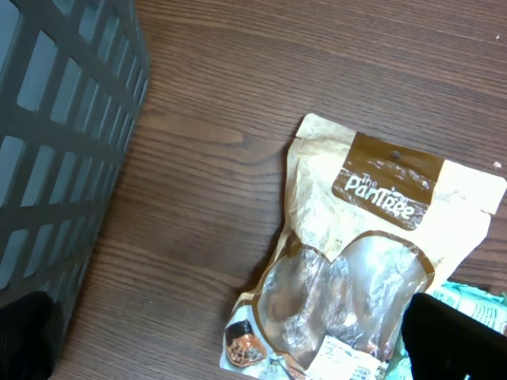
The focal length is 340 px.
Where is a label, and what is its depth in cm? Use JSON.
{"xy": [387, 177], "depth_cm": 26.2}
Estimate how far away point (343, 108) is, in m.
0.299
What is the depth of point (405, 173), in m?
0.263
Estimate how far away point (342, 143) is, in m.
0.277
